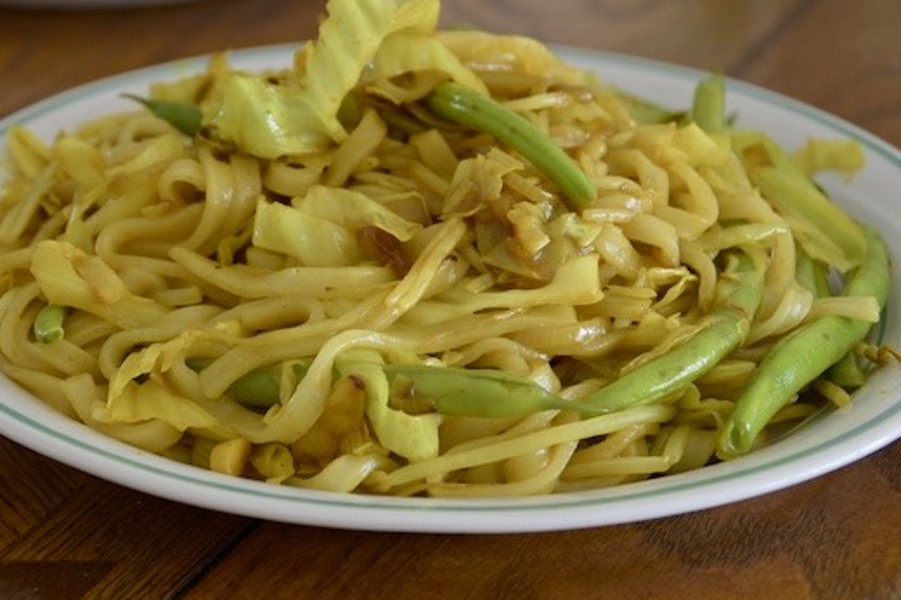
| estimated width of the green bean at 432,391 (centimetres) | 1.0 |
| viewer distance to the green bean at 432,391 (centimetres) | 45.9 |
